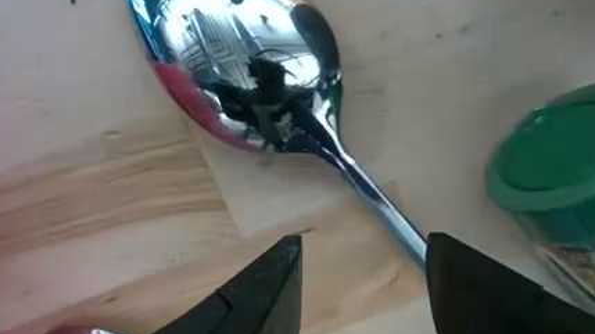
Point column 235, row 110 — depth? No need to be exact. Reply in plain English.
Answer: It's roughly 12 cm from the lens.
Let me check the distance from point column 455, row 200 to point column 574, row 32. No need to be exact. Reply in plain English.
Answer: Around 6 cm.
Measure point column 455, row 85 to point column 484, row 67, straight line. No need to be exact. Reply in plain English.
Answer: About 1 cm.
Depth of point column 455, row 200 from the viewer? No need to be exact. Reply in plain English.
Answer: The camera is 14 cm from point column 455, row 200.
